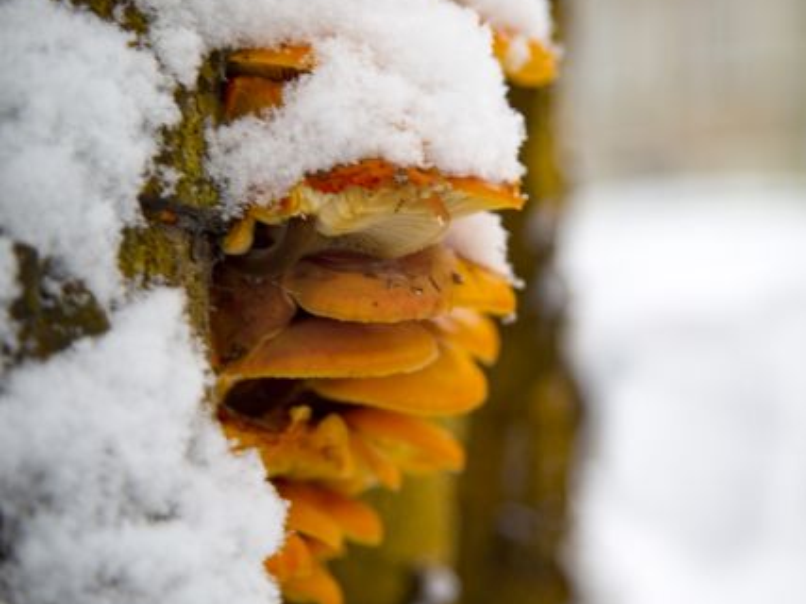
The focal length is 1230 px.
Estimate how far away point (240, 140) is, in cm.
24.3
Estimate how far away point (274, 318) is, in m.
0.259
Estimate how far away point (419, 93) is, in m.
0.244
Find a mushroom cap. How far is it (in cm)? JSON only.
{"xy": [378, 204], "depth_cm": 23.7}
